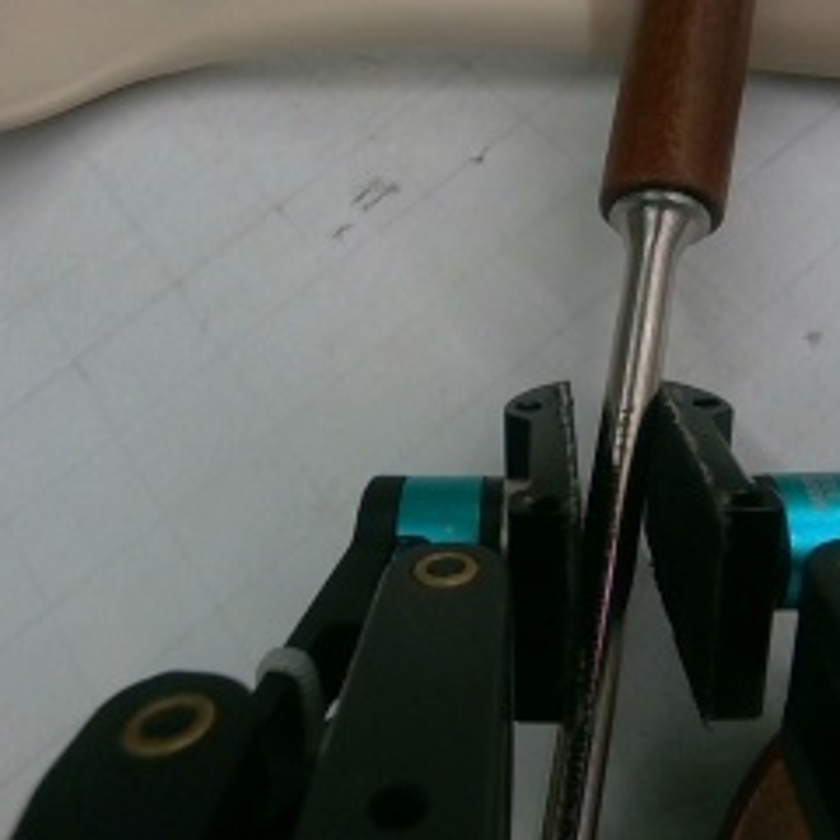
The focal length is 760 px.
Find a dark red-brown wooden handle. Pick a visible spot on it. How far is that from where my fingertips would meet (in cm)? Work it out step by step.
Where the fingertips would meet: pixel (593, 463), depth ~ 11.2 cm
Dark red-brown wooden handle: pixel (673, 131), depth ~ 9.3 cm
Forward = object depth - fingertip depth = 9.3 - 11.2 = -1.9 cm
Right of the fingertips ~ 0.8 cm
Down from the fingertips ~ -4.2 cm
Total distance = sqrt(forward**2 + right**2 + down**2) = sqrt((-1.9)**2 + 0.8**2 + (-4.2)**2) = 4.7 cm
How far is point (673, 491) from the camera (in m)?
0.085
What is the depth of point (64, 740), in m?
0.119
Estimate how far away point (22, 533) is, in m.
0.133
